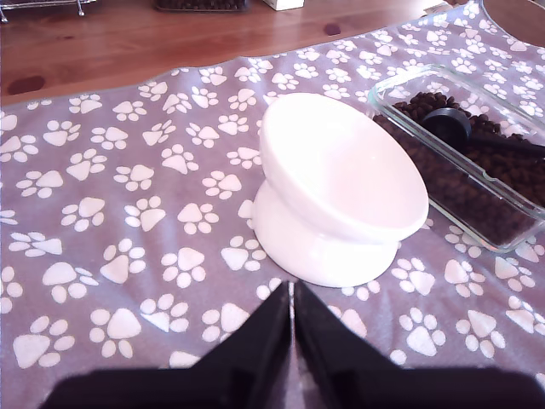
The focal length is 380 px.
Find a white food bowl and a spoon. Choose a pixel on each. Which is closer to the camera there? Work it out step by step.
White food bowl: pixel (343, 195), depth: about 29.3 cm
Spoon: pixel (447, 123), depth: about 34.0 cm
Depths: 29.3 < 34.0
Closer to the camera: white food bowl
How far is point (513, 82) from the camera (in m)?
0.54
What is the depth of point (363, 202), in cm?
28.8
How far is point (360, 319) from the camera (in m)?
0.26
